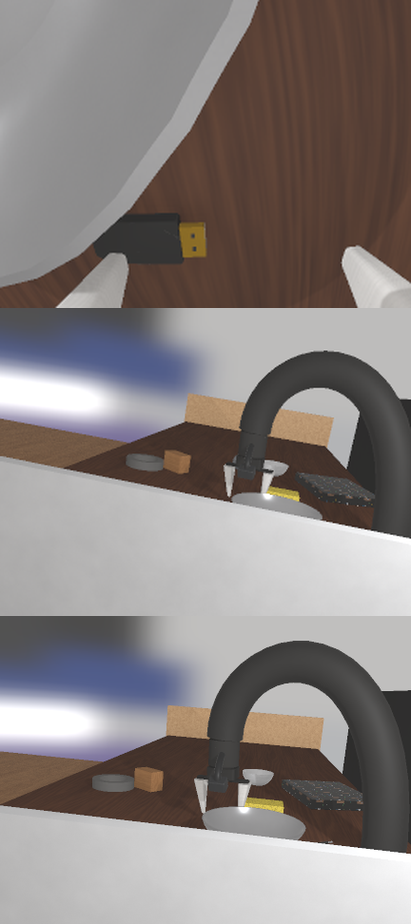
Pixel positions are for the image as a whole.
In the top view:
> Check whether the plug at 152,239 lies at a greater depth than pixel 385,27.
Yes
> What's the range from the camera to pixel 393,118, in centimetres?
About 8.7cm from the camera.
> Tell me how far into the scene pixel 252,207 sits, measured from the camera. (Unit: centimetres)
Roughly 10.2cm.
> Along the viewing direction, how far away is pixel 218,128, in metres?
Somewhere near 0.092m.
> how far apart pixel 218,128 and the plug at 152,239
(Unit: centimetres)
Estimated: 4.6cm.
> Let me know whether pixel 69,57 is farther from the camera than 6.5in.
No
